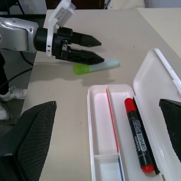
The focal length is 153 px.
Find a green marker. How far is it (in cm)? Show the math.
Pixel: (97, 66)
Opposite edges: (73, 70), (119, 62)
Apparent size = sqrt((119 - 73)^2 + (70 - 62)^2) = 47 px
Actual size: about 11.4 cm
Distance from the camera = focal length * actual size / apparent size = 153 * 11.4 / 47 = 37.1 cm
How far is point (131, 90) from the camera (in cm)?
30.5
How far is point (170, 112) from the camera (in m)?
0.09
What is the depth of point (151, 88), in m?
0.25
